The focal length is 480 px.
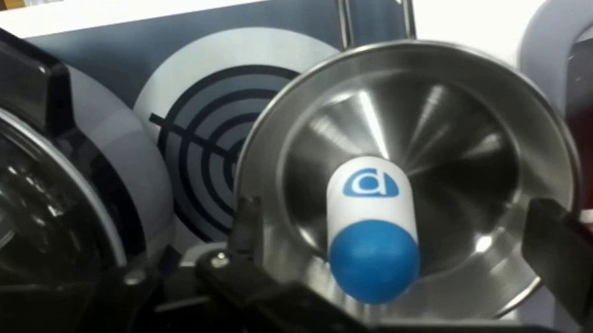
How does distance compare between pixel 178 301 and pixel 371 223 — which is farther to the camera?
pixel 371 223

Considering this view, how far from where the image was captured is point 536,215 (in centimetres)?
15.1

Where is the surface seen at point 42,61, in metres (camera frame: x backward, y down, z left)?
(-0.135, -0.029, 0.071)

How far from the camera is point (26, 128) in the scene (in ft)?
0.454

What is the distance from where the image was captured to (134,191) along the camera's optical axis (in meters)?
0.168

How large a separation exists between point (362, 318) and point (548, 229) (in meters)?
0.089

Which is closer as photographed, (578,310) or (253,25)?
(578,310)

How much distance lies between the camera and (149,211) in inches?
6.97

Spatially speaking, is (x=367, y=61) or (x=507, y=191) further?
(x=507, y=191)

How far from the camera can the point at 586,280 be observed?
12.6 cm

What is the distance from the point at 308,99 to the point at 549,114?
0.262 ft

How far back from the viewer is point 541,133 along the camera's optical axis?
16.2cm

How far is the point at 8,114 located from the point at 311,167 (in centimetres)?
10.6

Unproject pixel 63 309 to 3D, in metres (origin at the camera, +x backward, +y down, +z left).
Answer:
(-0.159, 0.046, 0.075)

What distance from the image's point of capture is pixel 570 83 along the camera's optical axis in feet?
0.786

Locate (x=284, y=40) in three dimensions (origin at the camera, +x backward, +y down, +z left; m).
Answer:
(-0.177, -0.046, 0.004)

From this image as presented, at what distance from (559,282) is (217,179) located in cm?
13.0

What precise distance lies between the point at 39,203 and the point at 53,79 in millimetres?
37

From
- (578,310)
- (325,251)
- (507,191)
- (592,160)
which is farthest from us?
(592,160)

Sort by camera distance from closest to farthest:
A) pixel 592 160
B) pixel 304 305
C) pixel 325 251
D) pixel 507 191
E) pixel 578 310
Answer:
pixel 304 305
pixel 578 310
pixel 507 191
pixel 325 251
pixel 592 160

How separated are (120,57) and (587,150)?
23.3cm

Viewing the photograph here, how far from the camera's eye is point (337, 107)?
182 millimetres

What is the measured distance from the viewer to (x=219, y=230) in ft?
0.699
